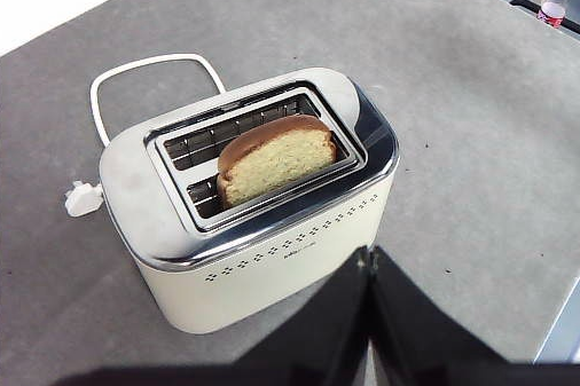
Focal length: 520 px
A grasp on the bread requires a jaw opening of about 0.054 m.
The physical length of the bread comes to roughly 0.101 m.
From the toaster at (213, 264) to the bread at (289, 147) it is 0.109 m.
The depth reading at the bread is 0.429 m.
